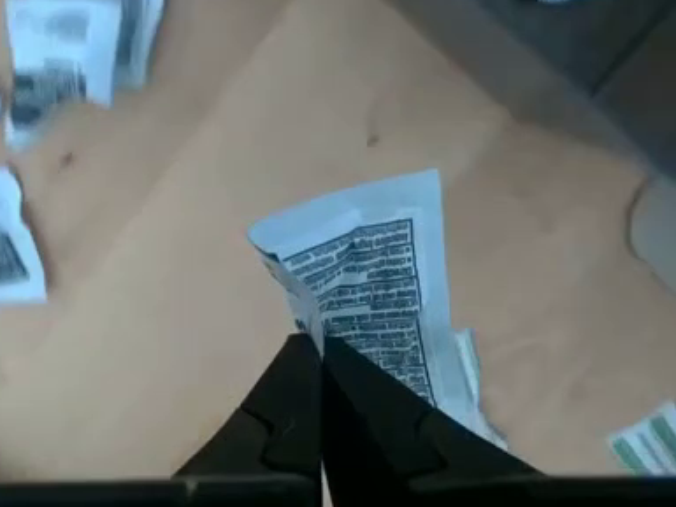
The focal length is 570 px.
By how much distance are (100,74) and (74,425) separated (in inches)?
5.91

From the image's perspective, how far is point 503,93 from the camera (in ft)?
0.737

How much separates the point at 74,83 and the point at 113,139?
31 mm

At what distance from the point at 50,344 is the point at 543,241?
20.8 centimetres

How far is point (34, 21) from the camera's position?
176mm

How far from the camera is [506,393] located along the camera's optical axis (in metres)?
0.266

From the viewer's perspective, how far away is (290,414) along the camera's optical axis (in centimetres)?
7.2

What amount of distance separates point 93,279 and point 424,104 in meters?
0.145

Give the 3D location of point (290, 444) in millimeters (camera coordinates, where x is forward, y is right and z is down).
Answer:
(64, -5, 22)

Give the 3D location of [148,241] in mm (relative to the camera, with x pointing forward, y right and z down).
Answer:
(216, -75, -5)

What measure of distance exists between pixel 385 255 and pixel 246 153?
0.402 ft

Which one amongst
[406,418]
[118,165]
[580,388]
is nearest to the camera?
[406,418]

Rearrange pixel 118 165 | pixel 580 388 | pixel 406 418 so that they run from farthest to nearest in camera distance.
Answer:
pixel 580 388 → pixel 118 165 → pixel 406 418

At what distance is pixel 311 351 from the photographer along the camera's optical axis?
97mm

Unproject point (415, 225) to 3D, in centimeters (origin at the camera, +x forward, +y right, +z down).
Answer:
(10.5, 1.3, -0.5)

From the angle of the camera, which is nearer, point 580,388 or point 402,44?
point 402,44

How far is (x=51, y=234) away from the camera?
20.8 centimetres

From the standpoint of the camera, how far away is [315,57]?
208mm

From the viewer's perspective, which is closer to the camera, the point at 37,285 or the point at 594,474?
the point at 37,285

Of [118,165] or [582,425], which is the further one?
[582,425]

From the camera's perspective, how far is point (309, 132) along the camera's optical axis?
21.6cm

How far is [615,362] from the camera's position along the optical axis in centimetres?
27.0
